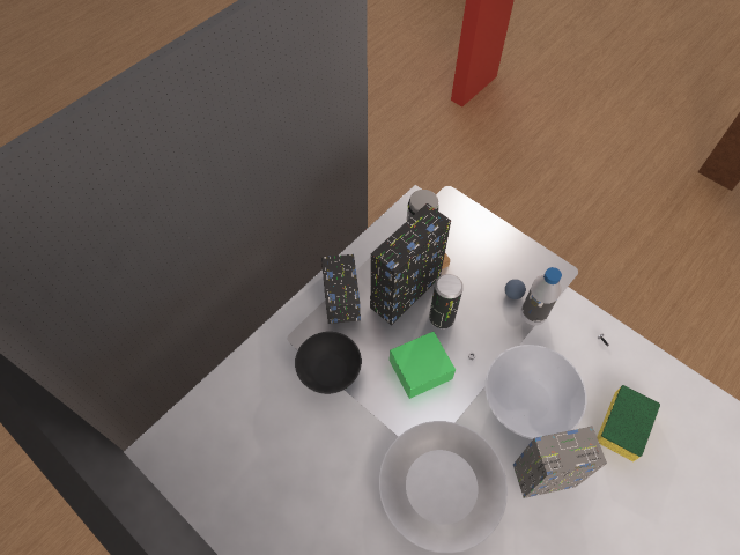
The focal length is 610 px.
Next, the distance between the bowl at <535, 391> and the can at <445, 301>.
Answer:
about 9.8 inches
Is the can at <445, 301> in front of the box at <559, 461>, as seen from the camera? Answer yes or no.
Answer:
no
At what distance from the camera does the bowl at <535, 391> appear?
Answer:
about 45.8 inches
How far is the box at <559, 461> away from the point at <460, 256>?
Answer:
about 20.5 inches
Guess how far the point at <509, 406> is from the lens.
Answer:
about 45.1 inches
